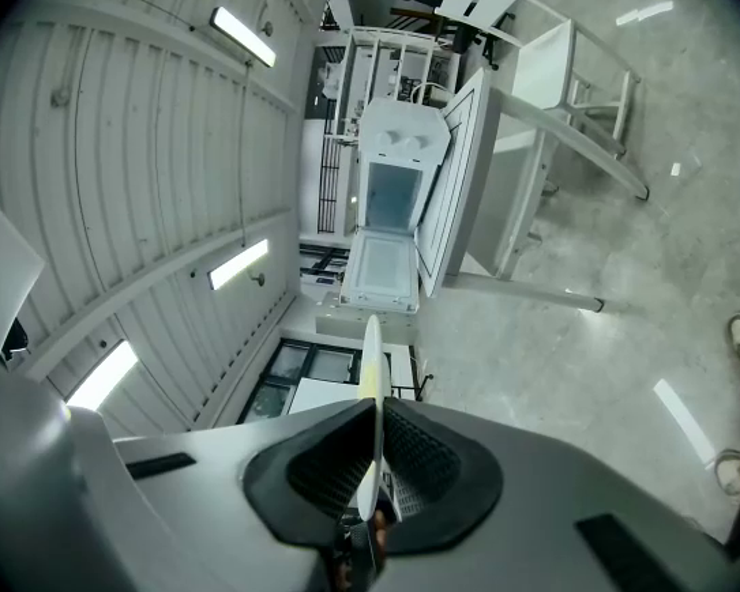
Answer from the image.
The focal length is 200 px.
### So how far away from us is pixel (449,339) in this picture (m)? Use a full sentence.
Measured from the camera, pixel (449,339) is 2.176 meters away.

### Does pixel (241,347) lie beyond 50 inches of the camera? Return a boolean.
true

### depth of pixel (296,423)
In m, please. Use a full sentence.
Pixel (296,423) sits 0.074 meters from the camera.

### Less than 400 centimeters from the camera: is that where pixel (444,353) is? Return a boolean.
true

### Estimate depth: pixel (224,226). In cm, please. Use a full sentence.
From the lens, pixel (224,226) is about 232.0 centimeters away.

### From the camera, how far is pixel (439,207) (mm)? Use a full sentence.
Relative to the camera, pixel (439,207) sits at a depth of 552 millimeters.

